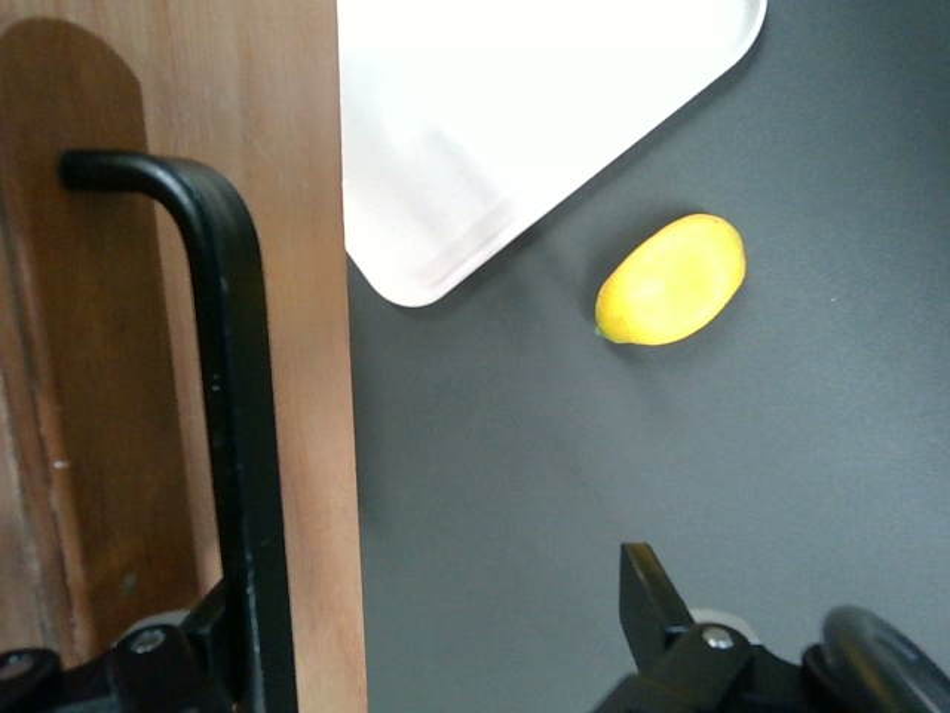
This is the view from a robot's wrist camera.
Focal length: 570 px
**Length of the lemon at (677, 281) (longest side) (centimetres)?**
About 8.3 centimetres.

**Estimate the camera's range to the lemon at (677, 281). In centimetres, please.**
About 29.2 centimetres.

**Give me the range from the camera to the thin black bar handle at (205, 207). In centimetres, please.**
About 9.7 centimetres.

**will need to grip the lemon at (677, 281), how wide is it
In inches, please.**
About 2.1 inches.

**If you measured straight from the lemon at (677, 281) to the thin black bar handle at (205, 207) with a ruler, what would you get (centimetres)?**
About 24.4 centimetres.

